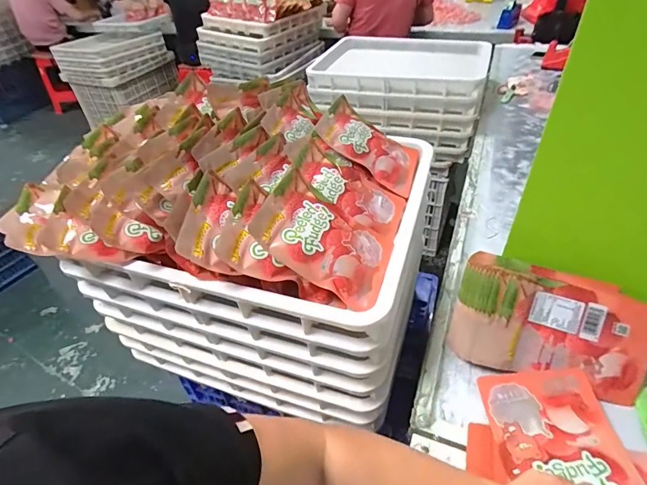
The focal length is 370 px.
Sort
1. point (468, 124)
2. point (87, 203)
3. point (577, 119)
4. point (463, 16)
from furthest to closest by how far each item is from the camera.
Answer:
1. point (463, 16)
2. point (468, 124)
3. point (87, 203)
4. point (577, 119)

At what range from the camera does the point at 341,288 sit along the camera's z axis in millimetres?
528

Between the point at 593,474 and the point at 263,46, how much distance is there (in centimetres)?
200.9

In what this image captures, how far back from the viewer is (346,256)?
0.547 metres

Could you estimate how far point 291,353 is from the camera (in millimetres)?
601

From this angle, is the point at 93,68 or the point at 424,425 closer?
the point at 424,425

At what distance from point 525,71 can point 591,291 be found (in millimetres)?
1298

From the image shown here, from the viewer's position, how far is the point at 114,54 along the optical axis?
7.506ft

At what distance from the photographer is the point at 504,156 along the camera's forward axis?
3.614 feet

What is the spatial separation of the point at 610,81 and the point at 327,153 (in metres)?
0.416

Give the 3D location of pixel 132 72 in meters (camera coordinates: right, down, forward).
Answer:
(-1.247, -1.112, 2.422)

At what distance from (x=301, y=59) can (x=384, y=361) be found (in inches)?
78.94

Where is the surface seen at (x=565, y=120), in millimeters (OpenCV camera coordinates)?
(320, -161, 490)

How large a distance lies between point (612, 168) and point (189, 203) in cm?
59.7

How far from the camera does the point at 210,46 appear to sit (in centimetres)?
193.5

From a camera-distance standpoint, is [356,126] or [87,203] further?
[356,126]

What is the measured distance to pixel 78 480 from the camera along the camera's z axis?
0.620 ft

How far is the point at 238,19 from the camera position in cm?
181.2

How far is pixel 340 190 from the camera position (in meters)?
0.623

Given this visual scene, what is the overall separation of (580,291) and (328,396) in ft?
1.460

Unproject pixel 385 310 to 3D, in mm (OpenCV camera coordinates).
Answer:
(81, 88, 482)

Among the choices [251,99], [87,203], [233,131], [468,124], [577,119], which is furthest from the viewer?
[468,124]
